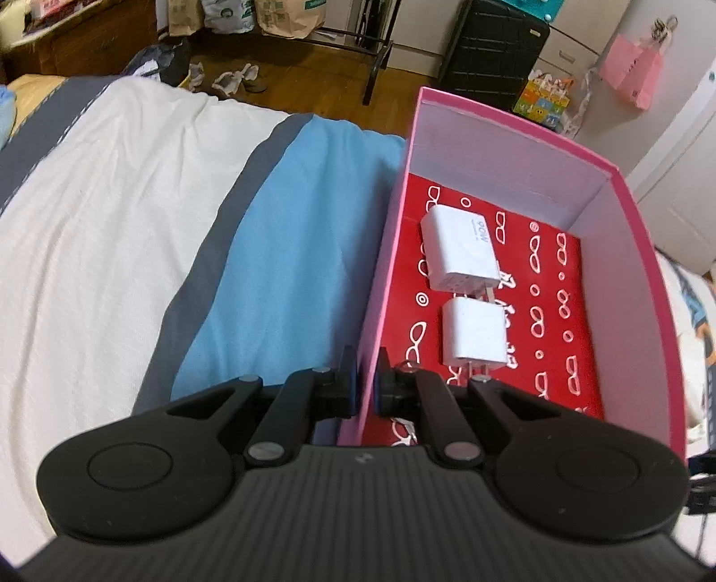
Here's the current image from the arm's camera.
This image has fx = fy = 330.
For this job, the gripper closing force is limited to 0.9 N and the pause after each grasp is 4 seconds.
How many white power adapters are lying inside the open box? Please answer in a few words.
Two adapters
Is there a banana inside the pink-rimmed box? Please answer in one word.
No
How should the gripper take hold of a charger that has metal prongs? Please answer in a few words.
By its plastic body, avoiding the prongs
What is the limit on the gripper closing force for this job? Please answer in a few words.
0.9 N
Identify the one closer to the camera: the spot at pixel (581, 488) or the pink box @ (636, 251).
Closer: the spot at pixel (581, 488)
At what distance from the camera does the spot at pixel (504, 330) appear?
Roughly 21.4 cm from the viewpoint.
